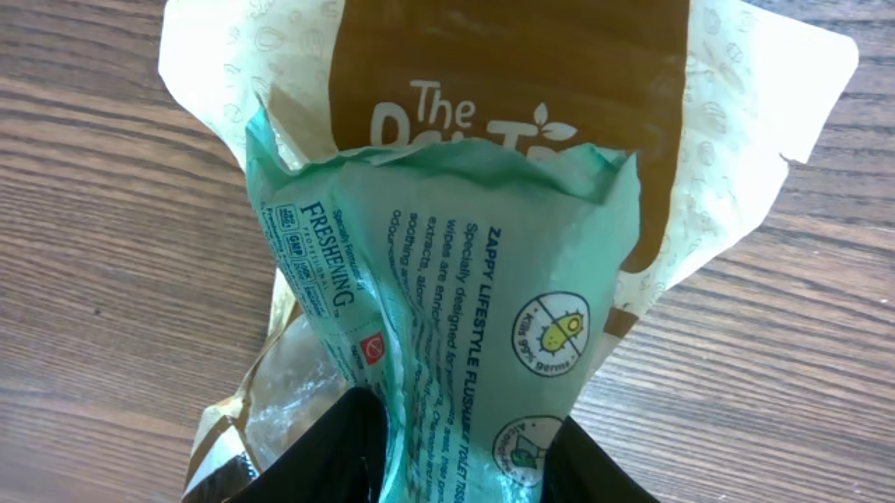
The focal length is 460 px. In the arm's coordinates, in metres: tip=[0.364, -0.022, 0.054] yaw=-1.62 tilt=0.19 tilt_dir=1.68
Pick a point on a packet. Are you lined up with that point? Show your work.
Packet: pixel (452, 245)
Where the gripper would land: (444, 413)
Gap right in the image ≈ 0.003 m
Gap up in the image ≈ 0.044 m
Image right, in the arm's axes = (cos(yaw), sin(yaw)) = (cos(-1.62), sin(-1.62)) = (-0.049, -0.999)
Image up, in the arm's axes = (-sin(yaw), cos(yaw)) = (0.999, -0.049)
Move = gap right × image right + gap up × image up = 0.003 × (-0.049, -0.999) + 0.044 × (0.999, -0.049) = (0.044, -0.005) m
New position = tip + move = (0.364, -0.022) + (0.044, -0.005) = (0.408, -0.027) m
Length of the move = √(0.044² + (-0.005)²) = 0.044 m
Lined up (within 0.02 m)? 0.044 ≥ 0.02, so no
